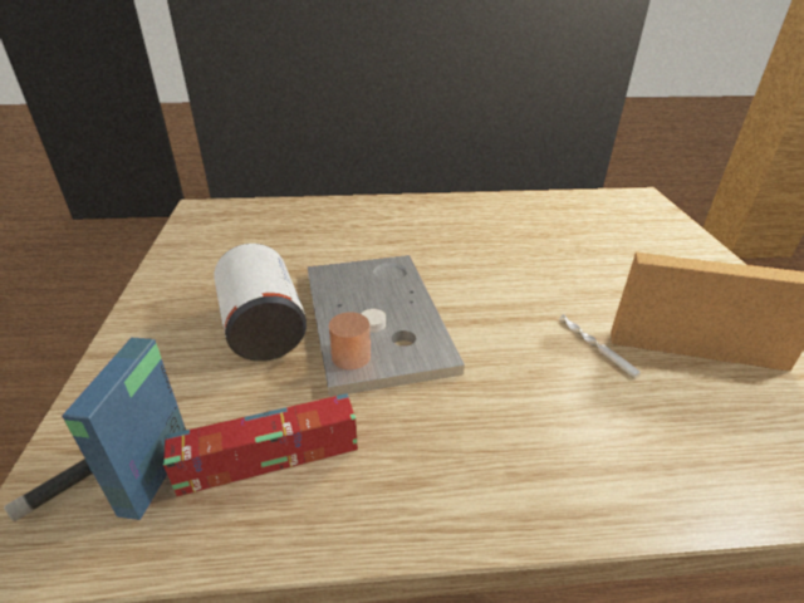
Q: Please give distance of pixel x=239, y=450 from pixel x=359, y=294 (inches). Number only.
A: 9.4
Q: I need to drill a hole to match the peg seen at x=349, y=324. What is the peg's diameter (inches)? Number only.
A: 1.4
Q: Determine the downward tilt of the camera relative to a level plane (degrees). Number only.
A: 36
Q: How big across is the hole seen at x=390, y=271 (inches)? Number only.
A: 1.5
